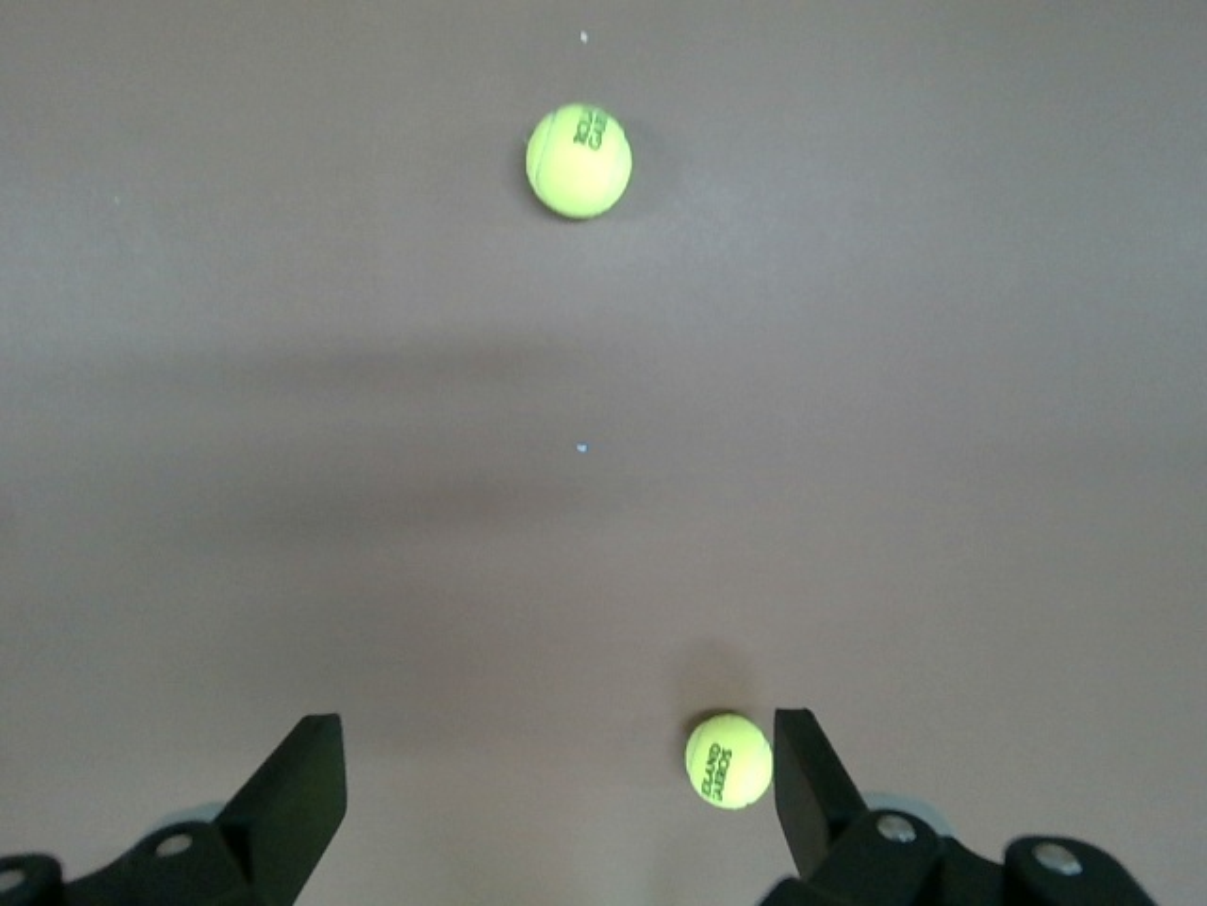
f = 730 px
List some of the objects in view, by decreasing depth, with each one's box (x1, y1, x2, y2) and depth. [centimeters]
- yellow tennis ball: [685, 713, 773, 810]; 55.3 cm
- yellow tennis ball: [526, 104, 632, 219]; 45.0 cm

